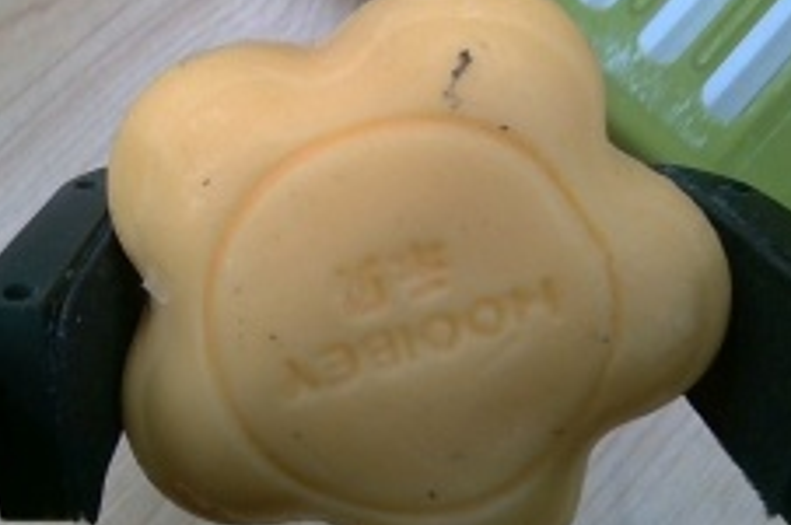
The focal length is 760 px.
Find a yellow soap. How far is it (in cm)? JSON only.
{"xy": [439, 281], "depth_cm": 6.2}
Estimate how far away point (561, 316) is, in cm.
6.3
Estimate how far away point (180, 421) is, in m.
0.07
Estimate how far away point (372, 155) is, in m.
0.06
